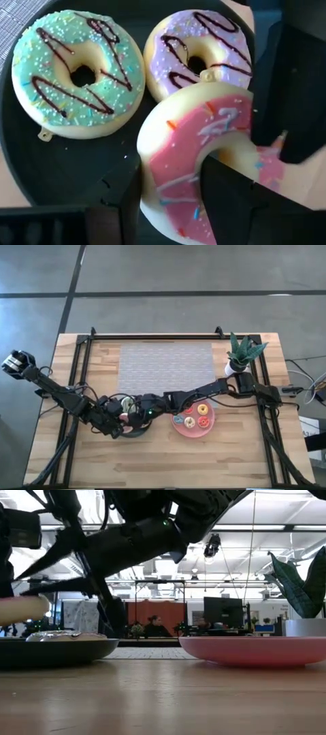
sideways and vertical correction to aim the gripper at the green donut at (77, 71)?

Move 6.1 centimetres to the left and 3.9 centimetres up to align with the green donut at (77, 71).

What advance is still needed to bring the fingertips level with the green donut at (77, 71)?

About 5.6 centimetres, forward only.

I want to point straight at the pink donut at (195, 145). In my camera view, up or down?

In the picture, up.

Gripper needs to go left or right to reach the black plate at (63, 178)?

The answer is left.

